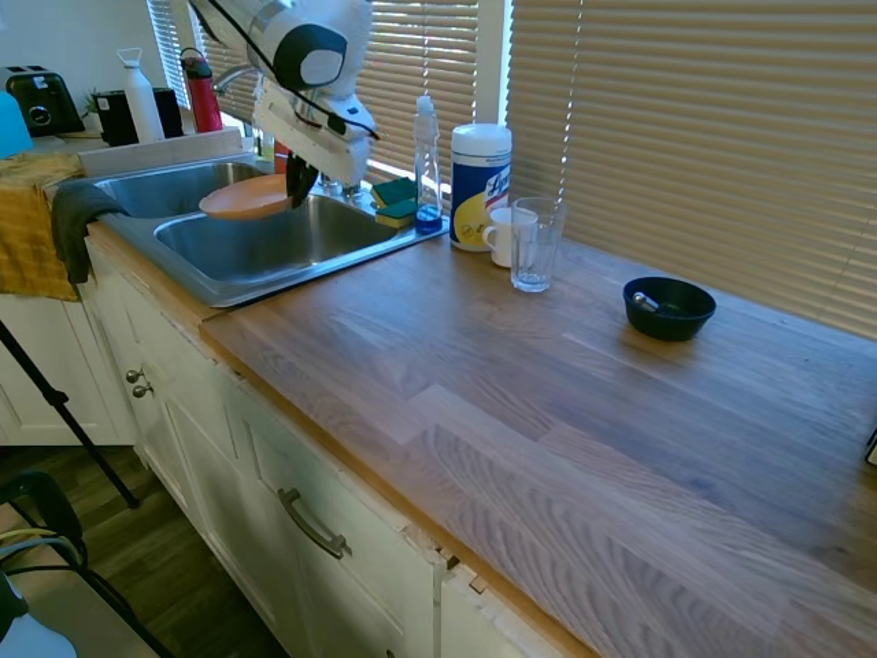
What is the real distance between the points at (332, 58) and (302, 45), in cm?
4.7
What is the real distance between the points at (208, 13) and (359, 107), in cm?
21.8
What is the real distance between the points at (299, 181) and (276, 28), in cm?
27.2
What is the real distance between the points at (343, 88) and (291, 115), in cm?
11.2
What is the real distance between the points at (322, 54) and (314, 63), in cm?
1.5
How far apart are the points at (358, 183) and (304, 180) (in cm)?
10.2
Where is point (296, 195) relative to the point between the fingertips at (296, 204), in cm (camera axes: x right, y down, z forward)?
0.7, -1.0, -2.6
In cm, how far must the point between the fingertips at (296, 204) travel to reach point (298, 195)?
3.0
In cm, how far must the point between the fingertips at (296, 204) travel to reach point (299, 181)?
5.3
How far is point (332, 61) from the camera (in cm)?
66.4
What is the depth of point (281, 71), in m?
0.637
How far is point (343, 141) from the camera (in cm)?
76.9
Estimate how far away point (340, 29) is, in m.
0.667
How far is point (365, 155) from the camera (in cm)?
79.1
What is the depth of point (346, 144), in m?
0.770
